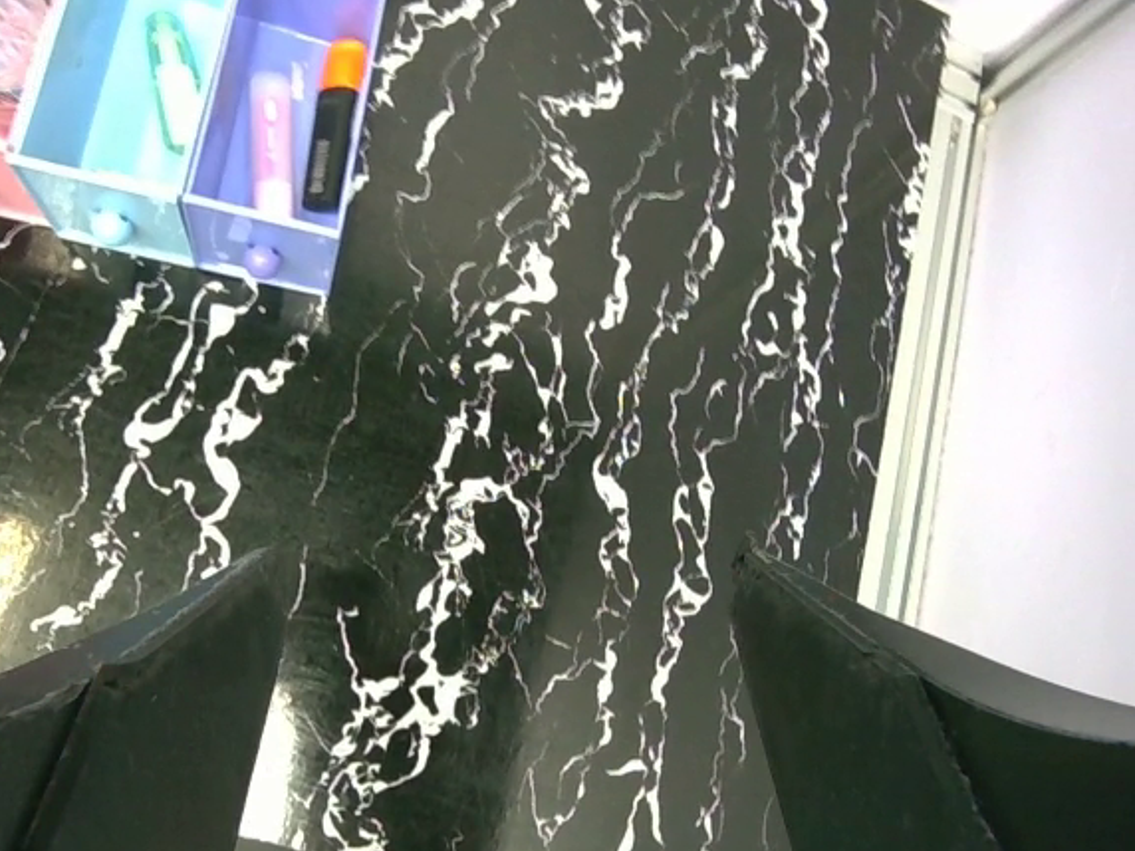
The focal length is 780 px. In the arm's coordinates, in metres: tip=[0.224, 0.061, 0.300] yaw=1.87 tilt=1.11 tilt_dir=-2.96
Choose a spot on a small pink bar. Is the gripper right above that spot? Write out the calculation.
Small pink bar: at (272, 125)
Spot straight below the gripper: (392, 620)
Offset right in the picture ≈ -0.077 m
Offset up in the picture ≈ 0.275 m
Picture right, in the arm's axes = (cos(yaw), sin(yaw)) = (cos(1.87), sin(1.87)) = (-0.295, 0.956)
Picture up, in the arm's axes = (-sin(yaw), cos(yaw)) = (-0.956, -0.295)
Move = offset right × picture right + offset up × picture up = -0.077 × (-0.295, 0.956) + 0.275 × (-0.956, -0.295) = (-0.240, -0.155) m
Target = tip + move = (0.224, 0.061) + (-0.240, -0.155) = (-0.016, -0.094) m
Length of the move = √((-0.240)² + (-0.155)²) = 0.286 m
Lined up (within 0.02 m)? 0.286 ≥ 0.02, so no
